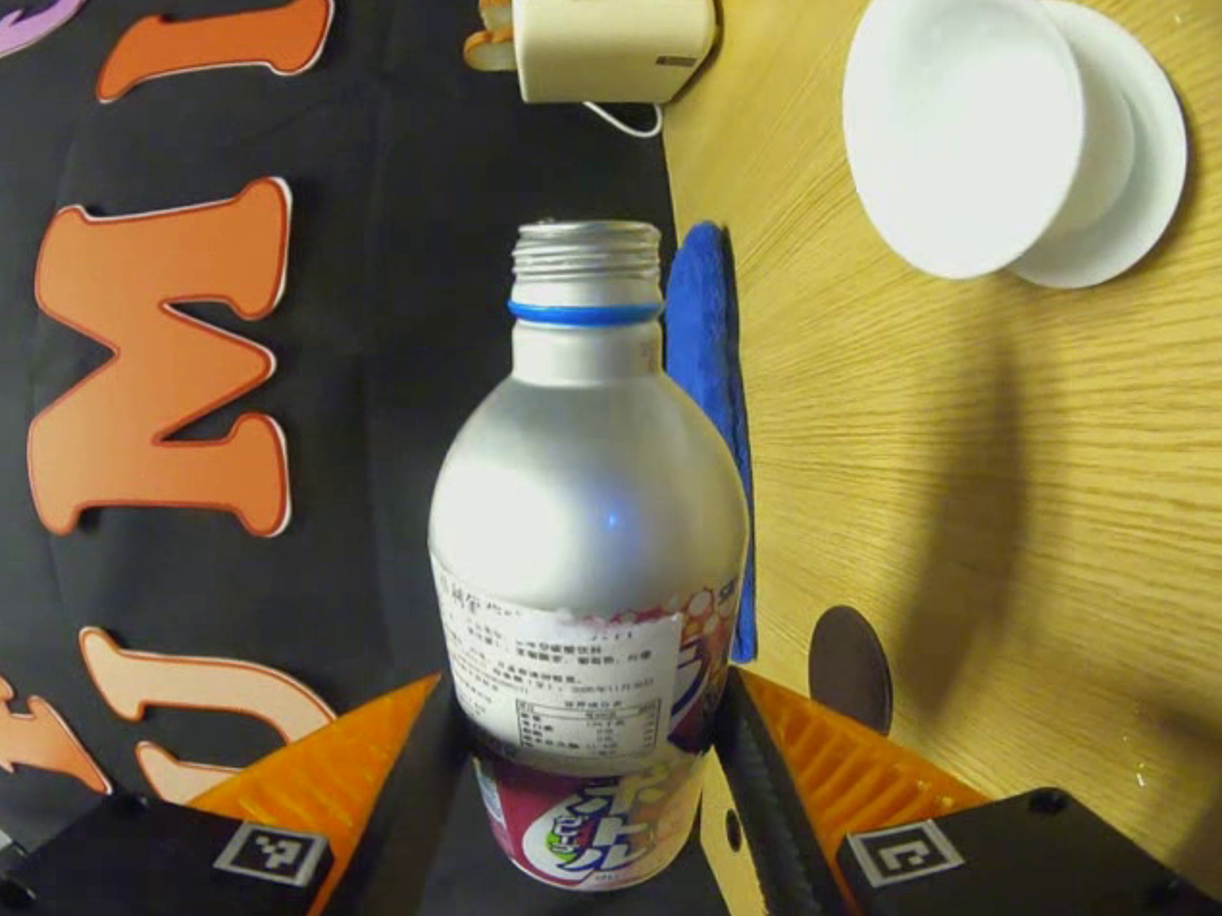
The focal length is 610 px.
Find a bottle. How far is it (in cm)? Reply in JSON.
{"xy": [591, 512], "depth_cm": 9.1}
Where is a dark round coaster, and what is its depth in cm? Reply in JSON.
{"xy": [849, 657], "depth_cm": 24.4}
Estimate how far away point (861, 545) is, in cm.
24.2
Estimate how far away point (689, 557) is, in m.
0.093
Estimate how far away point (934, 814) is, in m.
0.070
